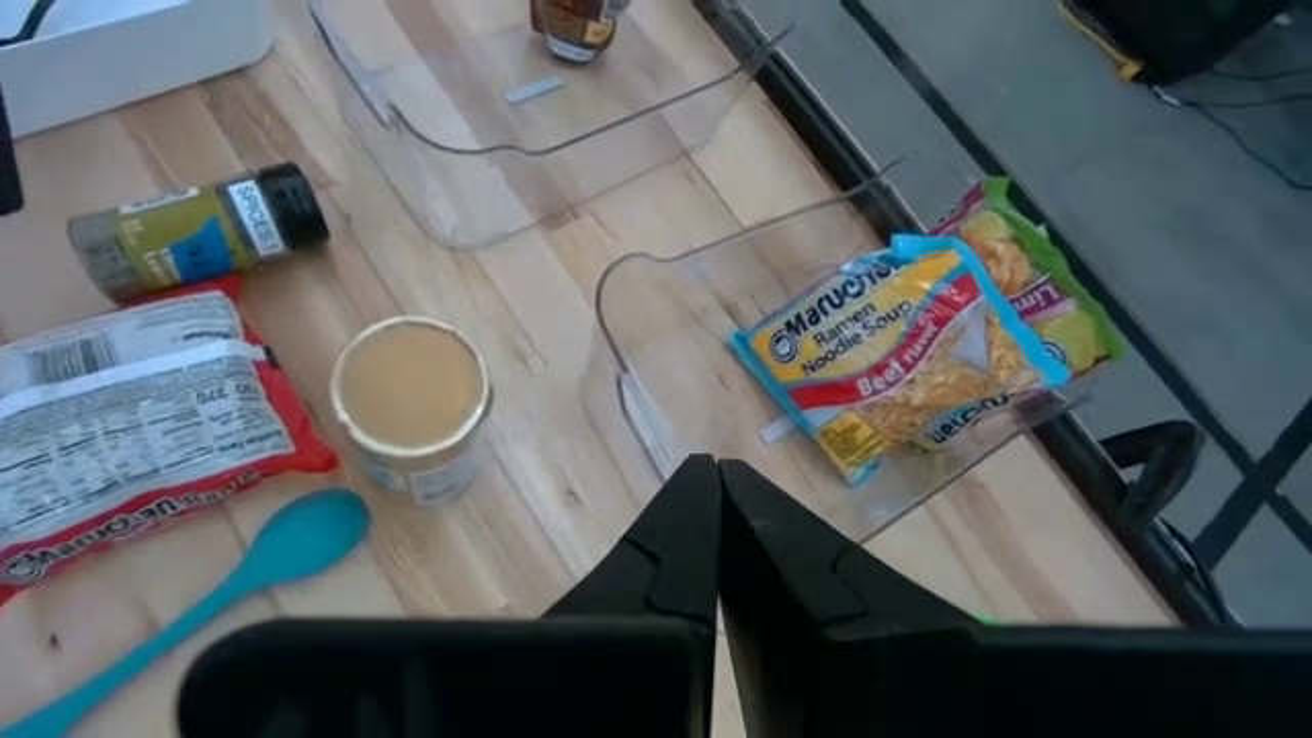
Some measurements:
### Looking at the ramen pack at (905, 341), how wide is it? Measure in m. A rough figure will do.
About 0.13 meters across.

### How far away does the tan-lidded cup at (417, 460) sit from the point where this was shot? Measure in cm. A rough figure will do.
That's 25 centimeters.

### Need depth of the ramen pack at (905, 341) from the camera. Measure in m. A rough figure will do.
It's about 0.36 meters away.

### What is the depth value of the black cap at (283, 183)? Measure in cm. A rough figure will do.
Depth: 34 centimeters.

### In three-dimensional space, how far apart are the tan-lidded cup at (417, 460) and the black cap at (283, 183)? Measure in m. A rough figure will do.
Roughly 0.19 meters.

